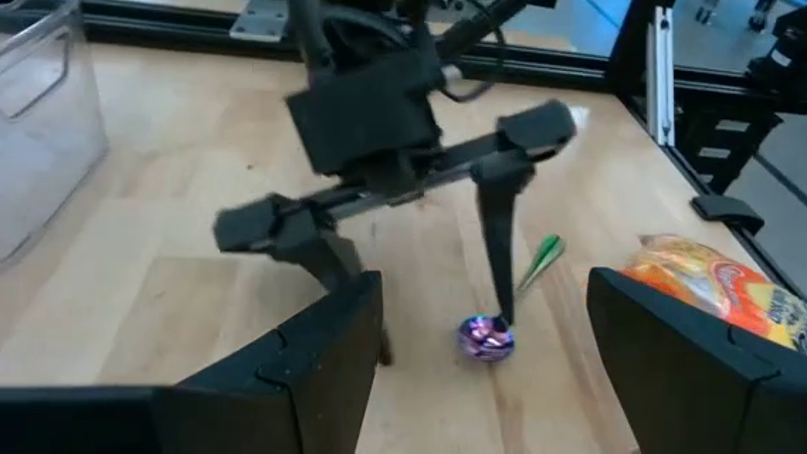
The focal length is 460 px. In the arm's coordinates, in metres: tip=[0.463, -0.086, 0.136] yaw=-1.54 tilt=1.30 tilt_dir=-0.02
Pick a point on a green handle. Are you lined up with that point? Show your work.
Green handle: pixel (545, 251)
Spot straight below the gripper: below the image
Gap right in the image ≈ 0.085 m
Gap up in the image ≈ 0.162 m
Image right, in the arm's axes = (cos(yaw), sin(yaw)) = (cos(-1.54), sin(-1.54)) = (0.031, -1.000)
Image up, in the arm's axes = (-sin(yaw), cos(yaw)) = (1.000, 0.031)
Move = gap right · image right + gap up · image up = 0.085 · (0.031, -1.000) + 0.162 · (1.000, 0.031) = (0.165, -0.080) m
New position = tip + move = (0.463, -0.086) + (0.165, -0.080) = (0.628, -0.166) m
Length of the move = √(0.165² + (-0.080)²) = 0.183 m
Lined up (within 0.02 m)? 0.183 ≥ 0.02, so no
